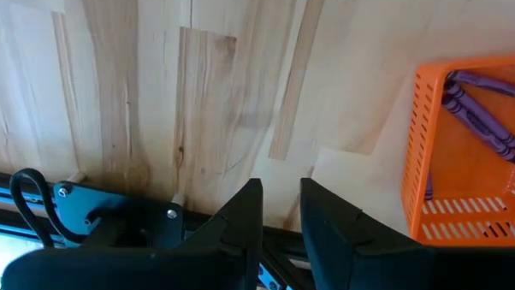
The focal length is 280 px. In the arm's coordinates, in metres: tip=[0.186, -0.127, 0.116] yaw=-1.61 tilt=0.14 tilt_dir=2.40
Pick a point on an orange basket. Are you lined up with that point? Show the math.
Orange basket: at (427, 159)
Going straight down, the gripper lands at: (284, 97)
Offset right in the image: about 0.094 m
Offset up in the image: about -0.023 m
Image right, in the arm's axes = (cos(yaw), sin(yaw)) = (cos(-1.61), sin(-1.61)) = (-0.039, -0.999)
Image up, in the arm's axes = (-sin(yaw), cos(yaw)) = (0.999, -0.039)
Move = offset right * image right + offset up * image up = 0.094 * (-0.039, -0.999) + (-0.023) * (0.999, -0.039) = (-0.027, -0.093) m
Target = tip + move = (0.186, -0.127) + (-0.027, -0.093) = (0.159, -0.220) m
Distance to move = sqrt((-0.027)^2 + (-0.093)^2) = 0.097 m
Lined up (within 0.02 m)? 0.097 >= 0.02, so no
